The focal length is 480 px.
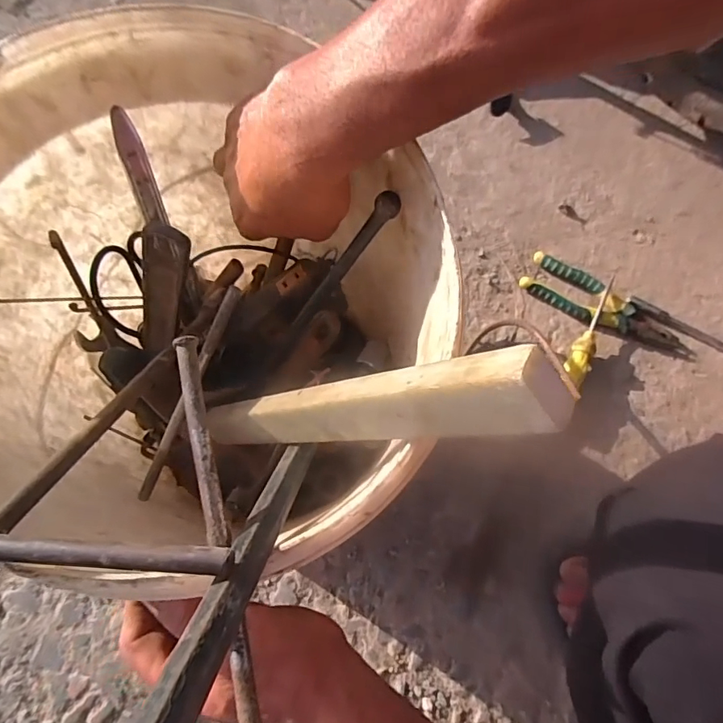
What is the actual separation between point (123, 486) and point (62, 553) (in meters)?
0.24

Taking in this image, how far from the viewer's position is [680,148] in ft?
2.21

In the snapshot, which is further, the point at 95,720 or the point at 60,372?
the point at 95,720

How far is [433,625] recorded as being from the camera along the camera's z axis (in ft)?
1.66

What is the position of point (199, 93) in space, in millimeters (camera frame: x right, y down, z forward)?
(-109, -180, 325)

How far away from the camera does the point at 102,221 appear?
39.2cm

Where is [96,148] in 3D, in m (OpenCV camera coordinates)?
(-0.188, -0.152, 0.343)

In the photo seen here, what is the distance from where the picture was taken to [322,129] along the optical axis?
0.23m

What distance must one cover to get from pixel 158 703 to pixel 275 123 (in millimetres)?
239

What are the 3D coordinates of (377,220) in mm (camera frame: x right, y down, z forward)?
(9, -85, 291)

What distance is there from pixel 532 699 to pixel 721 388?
0.41m

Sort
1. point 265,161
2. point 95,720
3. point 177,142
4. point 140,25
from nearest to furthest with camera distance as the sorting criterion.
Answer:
point 265,161
point 140,25
point 177,142
point 95,720

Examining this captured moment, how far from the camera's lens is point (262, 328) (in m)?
0.41

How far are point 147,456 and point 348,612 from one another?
0.871 ft

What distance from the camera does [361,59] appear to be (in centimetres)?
21.0

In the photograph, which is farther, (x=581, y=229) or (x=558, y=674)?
(x=581, y=229)

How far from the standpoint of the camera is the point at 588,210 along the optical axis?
65.4 centimetres

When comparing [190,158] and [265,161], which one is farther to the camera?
[190,158]

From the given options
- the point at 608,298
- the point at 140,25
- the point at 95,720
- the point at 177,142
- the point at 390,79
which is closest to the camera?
the point at 390,79

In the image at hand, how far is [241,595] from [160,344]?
284 millimetres

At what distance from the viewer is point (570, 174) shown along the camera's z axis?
67.0cm

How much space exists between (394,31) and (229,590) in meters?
0.23

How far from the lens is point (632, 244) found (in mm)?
638
